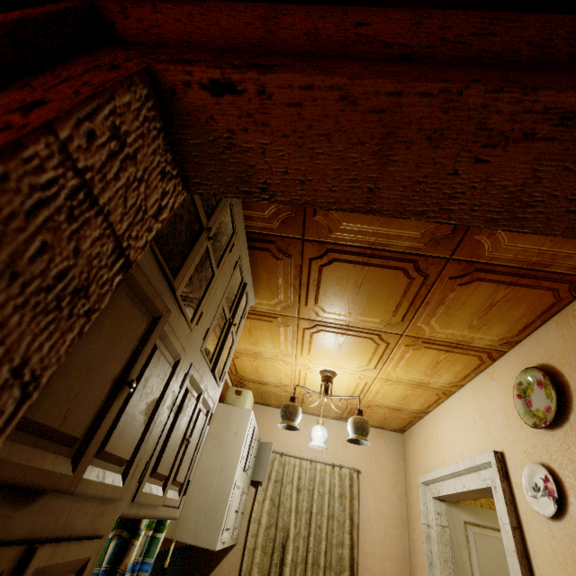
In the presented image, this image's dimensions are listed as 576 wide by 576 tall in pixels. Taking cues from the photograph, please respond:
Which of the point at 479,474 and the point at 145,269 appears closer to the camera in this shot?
the point at 145,269

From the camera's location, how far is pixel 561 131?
0.41 meters

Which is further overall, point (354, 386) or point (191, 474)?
point (354, 386)

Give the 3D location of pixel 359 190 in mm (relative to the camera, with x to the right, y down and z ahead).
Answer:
(134, -182, 538)

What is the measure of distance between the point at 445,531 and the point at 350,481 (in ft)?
3.67

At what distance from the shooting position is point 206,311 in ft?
4.24

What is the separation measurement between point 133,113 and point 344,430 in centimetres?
448

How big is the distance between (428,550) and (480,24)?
396cm

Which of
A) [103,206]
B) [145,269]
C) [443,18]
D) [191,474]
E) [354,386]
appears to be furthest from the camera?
[354,386]

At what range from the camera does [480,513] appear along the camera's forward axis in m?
2.86

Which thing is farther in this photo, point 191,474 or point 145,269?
point 191,474

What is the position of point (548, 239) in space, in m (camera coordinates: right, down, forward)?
(1.28, -0.24, 1.42)

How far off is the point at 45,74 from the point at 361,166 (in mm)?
491

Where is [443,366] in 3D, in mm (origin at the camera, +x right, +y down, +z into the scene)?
(1355, 687, 2514)

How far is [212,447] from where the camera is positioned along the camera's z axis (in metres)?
2.80

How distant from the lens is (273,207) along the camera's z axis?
158cm

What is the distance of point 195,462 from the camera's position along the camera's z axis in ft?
4.75

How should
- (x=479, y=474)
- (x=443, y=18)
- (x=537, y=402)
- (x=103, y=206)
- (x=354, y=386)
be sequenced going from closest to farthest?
(x=103, y=206), (x=443, y=18), (x=537, y=402), (x=479, y=474), (x=354, y=386)

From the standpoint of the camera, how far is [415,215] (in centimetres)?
56

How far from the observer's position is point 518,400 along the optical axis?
6.35 ft

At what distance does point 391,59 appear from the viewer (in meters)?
0.47

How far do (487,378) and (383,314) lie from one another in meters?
1.12

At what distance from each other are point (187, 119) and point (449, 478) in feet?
11.3
